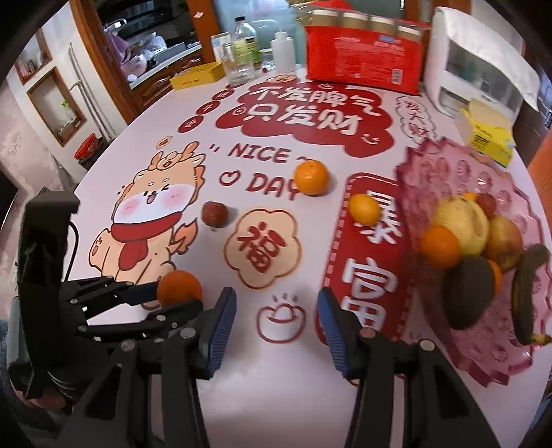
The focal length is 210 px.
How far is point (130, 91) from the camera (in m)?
0.808
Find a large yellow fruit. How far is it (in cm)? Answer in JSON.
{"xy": [457, 213], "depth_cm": 13.7}
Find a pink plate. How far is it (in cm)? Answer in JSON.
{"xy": [434, 177], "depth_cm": 18.5}
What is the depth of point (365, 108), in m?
0.325
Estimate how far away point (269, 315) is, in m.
0.183
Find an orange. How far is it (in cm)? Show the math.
Position in the image: (311, 179)
Edge pixels: (294, 177), (329, 177)
Span in the image = 329 − 294 = 35 px
Actual span ≈ 3.8 cm
Distance = focal length × actual span ÷ span in the image = 210 × 3.8 ÷ 35 = 22.8 cm
